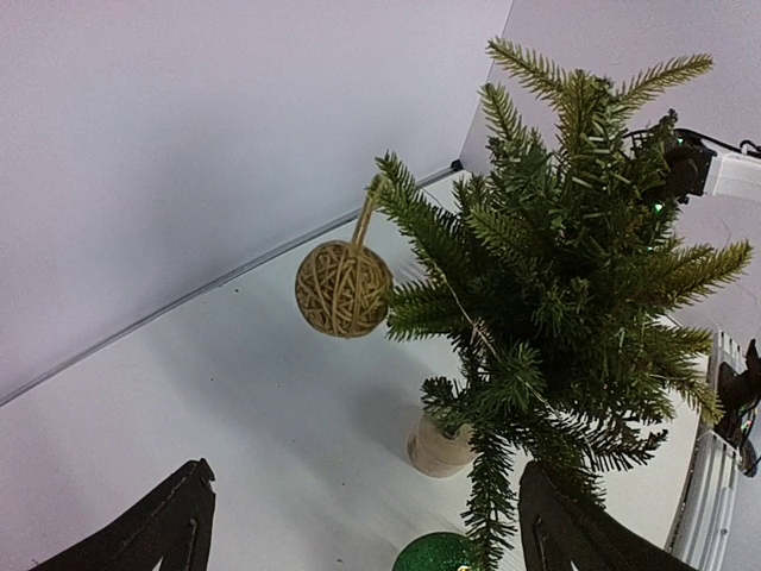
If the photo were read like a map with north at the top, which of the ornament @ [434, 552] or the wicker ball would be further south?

the ornament

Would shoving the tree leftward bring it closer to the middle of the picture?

yes

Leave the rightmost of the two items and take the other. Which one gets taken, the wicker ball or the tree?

the wicker ball

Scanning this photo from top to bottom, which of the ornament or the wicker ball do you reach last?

the ornament

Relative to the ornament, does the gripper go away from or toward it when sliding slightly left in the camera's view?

away from

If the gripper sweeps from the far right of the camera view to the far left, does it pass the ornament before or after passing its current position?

before

